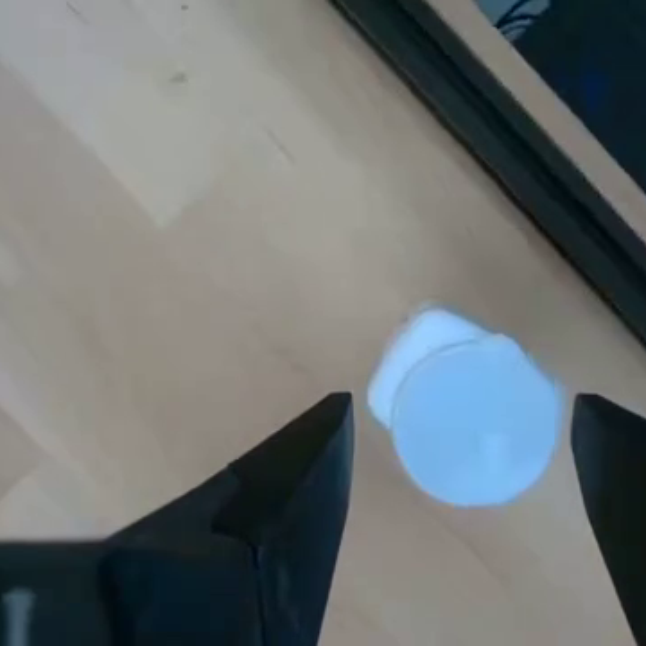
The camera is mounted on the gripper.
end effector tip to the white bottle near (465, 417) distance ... 2.5 cm
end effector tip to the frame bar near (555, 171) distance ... 11.0 cm
